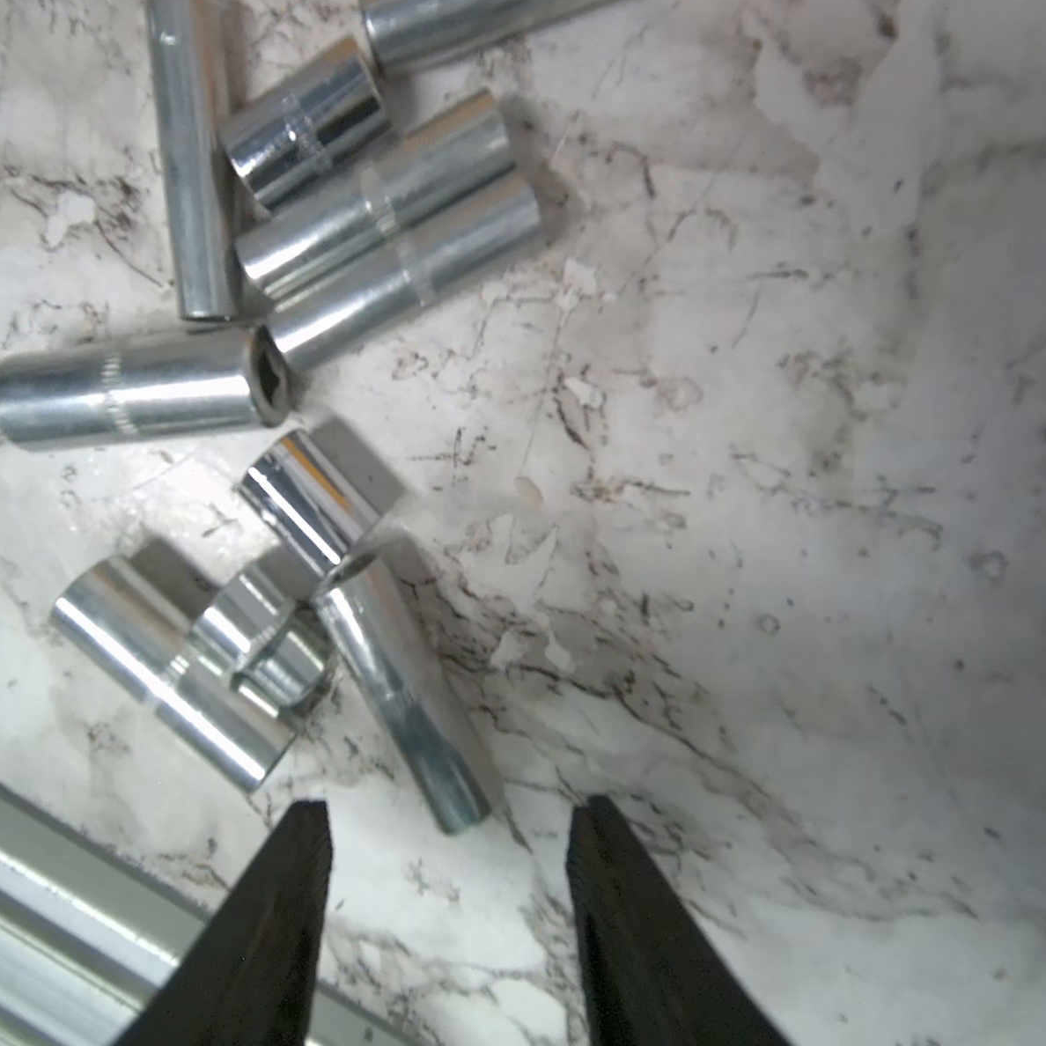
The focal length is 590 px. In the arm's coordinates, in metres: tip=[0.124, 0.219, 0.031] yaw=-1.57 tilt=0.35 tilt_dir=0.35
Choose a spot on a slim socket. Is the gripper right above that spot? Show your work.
Slim socket: at (402, 694)
Spot straight below the gripper: (465, 791)
Offset right in the picture ≈ -0.011 m
Offset up in the picture ≈ 0.017 m
Picture right, in the arm's axes = (cos(yaw), sin(yaw)) = (cos(-1.57), sin(-1.57)) = (0.001, -1.000)
Picture up, in the arm's axes = (-sin(yaw), cos(yaw)) = (1.000, 0.001)
Move = offset right · picture right + offset up · picture up = -0.011 · (0.001, -1.000) + 0.017 · (1.000, 0.001) = (0.017, 0.011) m
Target = tip + move = (0.124, 0.219) + (0.017, 0.011) = (0.141, 0.230) m
Distance to move = √(0.017² + 0.011²) = 0.02025 m
Lined up (within 0.02 m)? 0.02025 ≥ 0.02, so no
